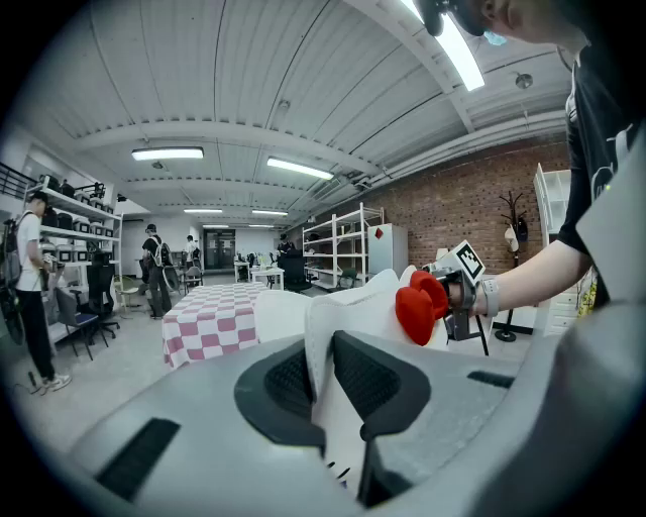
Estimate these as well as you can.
- What distance separates the point at (314, 185) from the camera (feet)?
= 13.1
- What distance separates the point at (323, 278) from the camera (feet)?
= 16.4
- What distance separates the point at (455, 213) from the camera (feet)?
= 6.6
- What distance separates the point at (212, 180) from the camera (feet)?
= 10.3
- What distance separates the point at (281, 151) from the camera (feet)?
= 8.2
